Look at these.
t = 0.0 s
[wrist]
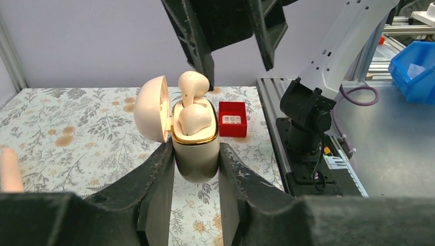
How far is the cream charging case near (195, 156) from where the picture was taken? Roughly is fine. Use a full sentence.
Along the camera's viewing axis, the cream charging case near (195, 156) is 13 cm out.
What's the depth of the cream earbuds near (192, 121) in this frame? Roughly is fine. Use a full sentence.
The image puts the cream earbuds near (192, 121) at a depth of 12 cm.
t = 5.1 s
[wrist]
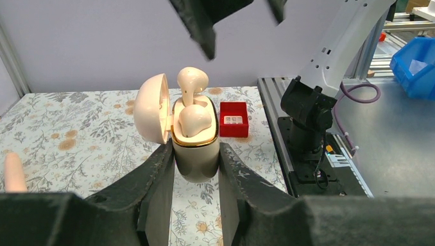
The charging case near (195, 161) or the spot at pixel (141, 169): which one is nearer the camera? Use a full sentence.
Measured from the camera, the closer of the charging case near (195, 161) and the spot at pixel (141, 169) is the spot at pixel (141, 169).
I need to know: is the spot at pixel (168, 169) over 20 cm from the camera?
no
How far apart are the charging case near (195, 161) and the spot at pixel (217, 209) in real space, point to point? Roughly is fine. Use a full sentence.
The direct distance between the charging case near (195, 161) and the spot at pixel (217, 209) works out to 38 cm.
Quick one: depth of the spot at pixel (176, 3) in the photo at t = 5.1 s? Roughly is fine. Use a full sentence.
Seen from the camera, the spot at pixel (176, 3) in the photo at t = 5.1 s lies at a depth of 17 cm.
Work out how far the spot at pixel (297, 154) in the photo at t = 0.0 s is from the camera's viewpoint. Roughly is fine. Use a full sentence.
From the lens, the spot at pixel (297, 154) in the photo at t = 0.0 s is about 57 cm away.
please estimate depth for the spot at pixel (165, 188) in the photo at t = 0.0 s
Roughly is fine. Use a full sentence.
The z-distance from the camera to the spot at pixel (165, 188) in the photo at t = 0.0 s is 10 cm.
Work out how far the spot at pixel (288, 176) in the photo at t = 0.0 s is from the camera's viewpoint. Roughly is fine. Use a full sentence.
Along the camera's viewing axis, the spot at pixel (288, 176) in the photo at t = 0.0 s is 54 cm out.
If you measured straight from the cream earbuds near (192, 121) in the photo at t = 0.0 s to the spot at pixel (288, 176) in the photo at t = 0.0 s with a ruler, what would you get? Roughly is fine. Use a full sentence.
Going straight from the cream earbuds near (192, 121) in the photo at t = 0.0 s to the spot at pixel (288, 176) in the photo at t = 0.0 s covers 45 cm.
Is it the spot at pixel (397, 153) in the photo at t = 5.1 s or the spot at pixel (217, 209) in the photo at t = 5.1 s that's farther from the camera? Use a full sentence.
Between the spot at pixel (217, 209) in the photo at t = 5.1 s and the spot at pixel (397, 153) in the photo at t = 5.1 s, the one that lies farther from the camera is the spot at pixel (397, 153) in the photo at t = 5.1 s.
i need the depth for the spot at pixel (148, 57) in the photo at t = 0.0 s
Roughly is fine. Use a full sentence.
The distance between the lens and the spot at pixel (148, 57) in the photo at t = 0.0 s is 79 cm.
